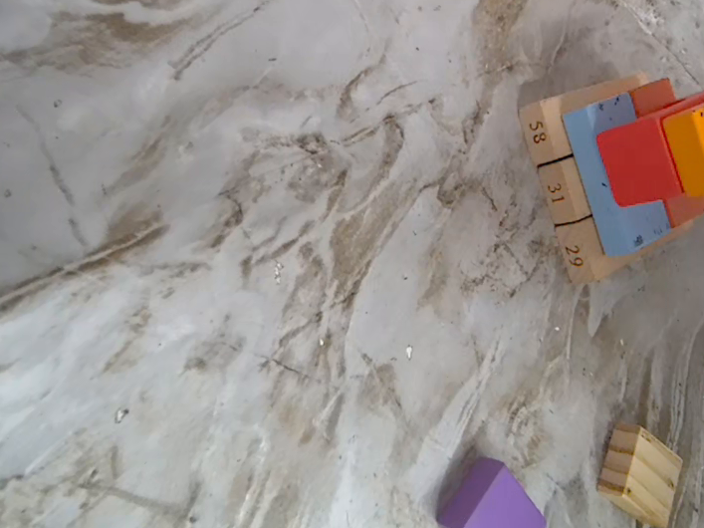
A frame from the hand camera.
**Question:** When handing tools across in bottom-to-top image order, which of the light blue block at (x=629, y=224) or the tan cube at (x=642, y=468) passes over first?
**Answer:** the tan cube

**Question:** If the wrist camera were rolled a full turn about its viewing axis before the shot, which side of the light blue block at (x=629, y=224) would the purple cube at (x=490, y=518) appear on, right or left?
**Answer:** left

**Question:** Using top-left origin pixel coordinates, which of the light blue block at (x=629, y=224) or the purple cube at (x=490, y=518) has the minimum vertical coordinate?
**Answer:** the light blue block

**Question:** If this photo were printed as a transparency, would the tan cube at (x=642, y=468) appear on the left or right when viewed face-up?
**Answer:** right

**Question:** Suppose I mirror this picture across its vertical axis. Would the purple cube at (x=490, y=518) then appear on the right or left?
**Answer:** left

